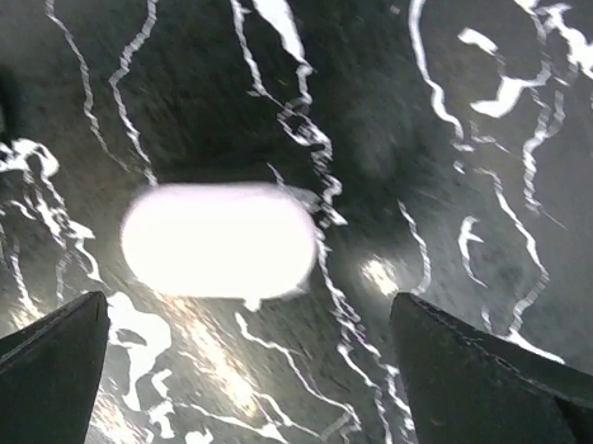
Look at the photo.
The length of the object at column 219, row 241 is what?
2.7 inches.
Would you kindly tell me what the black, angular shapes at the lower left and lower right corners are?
The gripper's fingers.
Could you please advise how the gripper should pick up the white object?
Gently, by its opposite sides.
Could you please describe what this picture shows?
A glossy white rounded object lies on a dark, white-veined marble-look surface, with two black gripper fingers at the lower corners.
